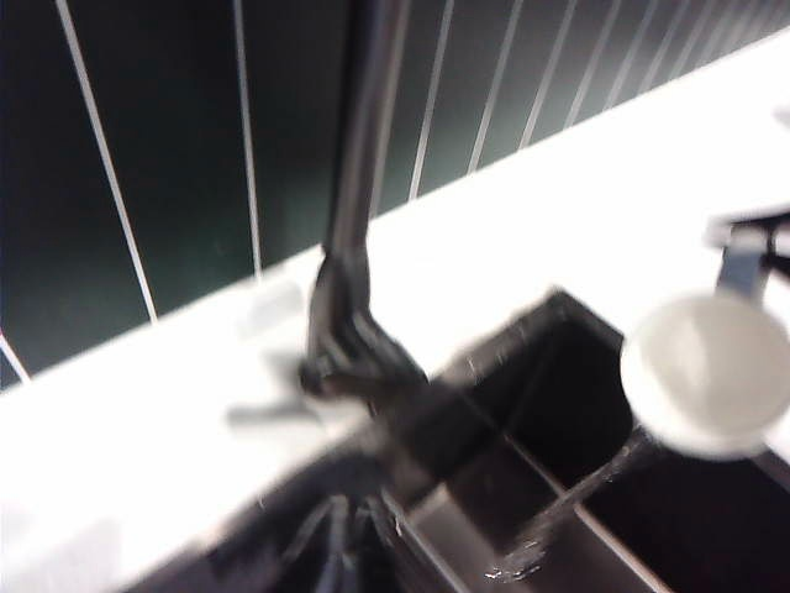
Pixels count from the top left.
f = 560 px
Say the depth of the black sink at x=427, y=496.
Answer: About 57.7 cm
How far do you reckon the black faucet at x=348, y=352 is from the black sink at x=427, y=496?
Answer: About 29.2 cm
